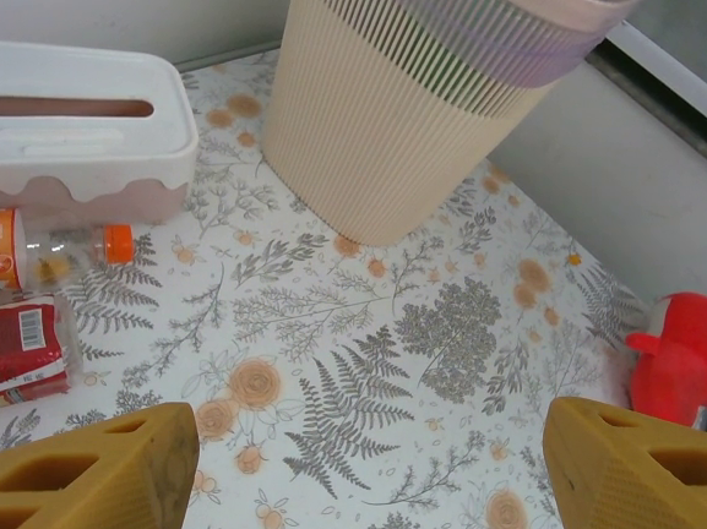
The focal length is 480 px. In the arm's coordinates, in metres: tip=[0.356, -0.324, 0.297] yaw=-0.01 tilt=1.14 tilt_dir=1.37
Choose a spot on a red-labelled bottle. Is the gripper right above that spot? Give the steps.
Red-labelled bottle: pixel (17, 343)
Going straight down, the gripper lands: below the picture
Error right in the picture: about -0.134 m
Error up in the picture: about 0.097 m
Picture right, in the arm's axes = (cos(yaw), sin(yaw)) = (cos(-0.01), sin(-0.01)) = (1.000, -0.010)
Picture up, in the arm's axes = (-sin(yaw), cos(yaw)) = (0.010, 1.000)
Move = error right * picture right + error up * picture up = -0.134 * (1.000, -0.010) + 0.097 * (0.010, 1.000) = (-0.133, 0.098) m
Target = tip + move = (0.356, -0.324) + (-0.133, 0.098) = (0.223, -0.226) m
Length of the move = sqrt((-0.133)^2 + 0.098^2) = 0.165 m
Lined up (within 0.02 m)? 0.165 >= 0.02, so no
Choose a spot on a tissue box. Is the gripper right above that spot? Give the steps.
Tissue box: pixel (72, 124)
Going straight down, the gripper lands: below the picture
Error right in the picture: about -0.156 m
Error up in the picture: about 0.256 m
Picture right, in the arm's axes = (cos(yaw), sin(yaw)) = (cos(-0.01), sin(-0.01)) = (1.000, -0.010)
Picture up, in the arm's axes = (-sin(yaw), cos(yaw)) = (0.010, 1.000)
Move = error right * picture right + error up * picture up = -0.156 * (1.000, -0.010) + 0.256 * (0.010, 1.000) = (-0.153, 0.258) m
Target = tip + move = (0.356, -0.324) + (-0.153, 0.258) = (0.203, -0.066) m
Length of the move = sqrt((-0.153)^2 + 0.258^2) = 0.300 m
Lined up (within 0.02 m)? 0.300 >= 0.02, so no
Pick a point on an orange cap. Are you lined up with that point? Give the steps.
Orange cap: pixel (120, 244)
Going straight down, the gripper lands: below the picture
Error right in the picture: about -0.105 m
Error up in the picture: about 0.192 m
Picture right, in the arm's axes = (cos(yaw), sin(yaw)) = (cos(-0.01), sin(-0.01)) = (1.000, -0.010)
Picture up, in the arm's axes = (-sin(yaw), cos(yaw)) = (0.010, 1.000)
Move = error right * picture right + error up * picture up = -0.105 * (1.000, -0.010) + 0.192 * (0.010, 1.000) = (-0.103, 0.193) m
Target = tip + move = (0.356, -0.324) + (-0.103, 0.193) = (0.253, -0.131) m
Length of the move = sqrt((-0.103)^2 + 0.193^2) = 0.219 m
Lined up (within 0.02 m)? 0.219 >= 0.02, so no
